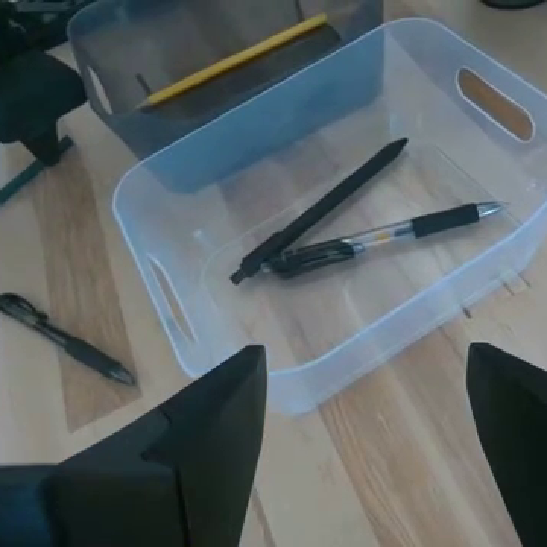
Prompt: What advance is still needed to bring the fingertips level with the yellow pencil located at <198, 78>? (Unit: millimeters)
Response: 342 millimeters

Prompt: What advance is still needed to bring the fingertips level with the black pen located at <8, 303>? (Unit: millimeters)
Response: 201 millimeters

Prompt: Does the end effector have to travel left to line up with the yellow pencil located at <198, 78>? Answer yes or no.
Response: yes

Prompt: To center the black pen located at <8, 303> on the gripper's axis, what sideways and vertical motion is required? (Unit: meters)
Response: left by 0.216 meters and down by 0.074 meters

